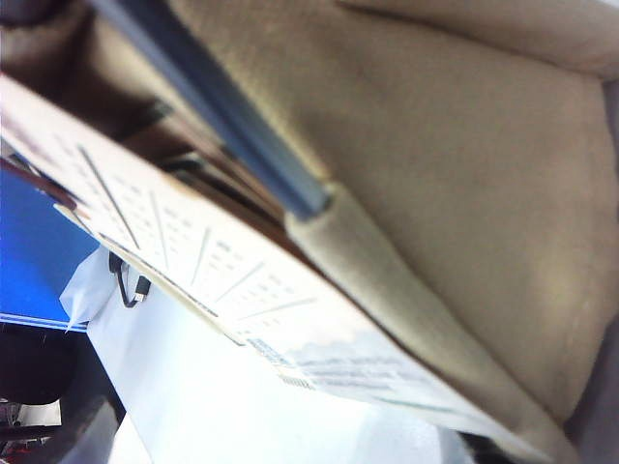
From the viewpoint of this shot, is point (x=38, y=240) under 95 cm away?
yes

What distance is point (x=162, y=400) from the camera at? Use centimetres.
32.7 cm

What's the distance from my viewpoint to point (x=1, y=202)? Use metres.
0.479 m

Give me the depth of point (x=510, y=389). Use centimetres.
7.7 cm

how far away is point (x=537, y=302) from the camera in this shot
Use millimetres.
84 mm

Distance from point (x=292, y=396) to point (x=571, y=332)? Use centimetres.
15.5 cm

